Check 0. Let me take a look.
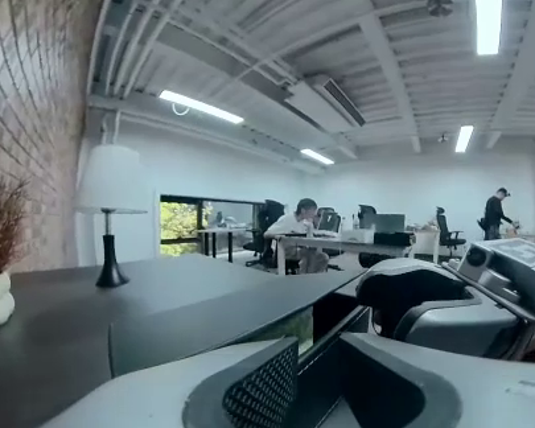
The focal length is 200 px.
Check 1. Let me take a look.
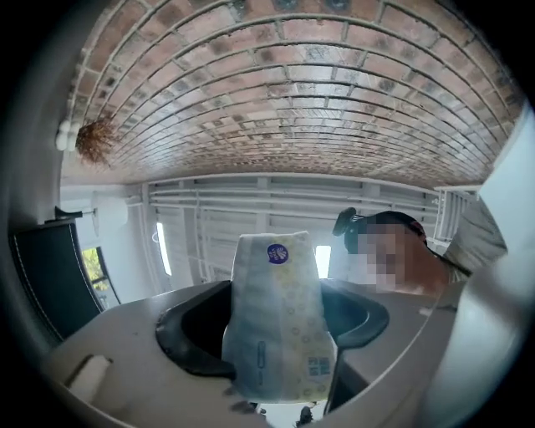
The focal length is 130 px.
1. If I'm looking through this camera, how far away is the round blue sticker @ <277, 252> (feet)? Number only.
0.3
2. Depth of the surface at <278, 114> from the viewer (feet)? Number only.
1.3
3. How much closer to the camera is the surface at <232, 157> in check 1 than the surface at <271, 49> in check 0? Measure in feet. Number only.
3.5
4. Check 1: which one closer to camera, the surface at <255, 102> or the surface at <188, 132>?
surface at <255, 102>
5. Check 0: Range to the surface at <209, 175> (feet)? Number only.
13.3
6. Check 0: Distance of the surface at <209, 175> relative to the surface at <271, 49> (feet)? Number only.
8.5
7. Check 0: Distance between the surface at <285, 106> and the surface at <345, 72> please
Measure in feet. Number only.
3.3
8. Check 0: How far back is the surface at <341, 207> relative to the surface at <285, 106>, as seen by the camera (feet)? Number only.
5.7
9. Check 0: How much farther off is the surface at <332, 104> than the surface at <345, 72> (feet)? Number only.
1.5
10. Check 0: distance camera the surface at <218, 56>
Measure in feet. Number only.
6.9
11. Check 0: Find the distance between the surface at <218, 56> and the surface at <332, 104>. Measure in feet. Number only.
5.5
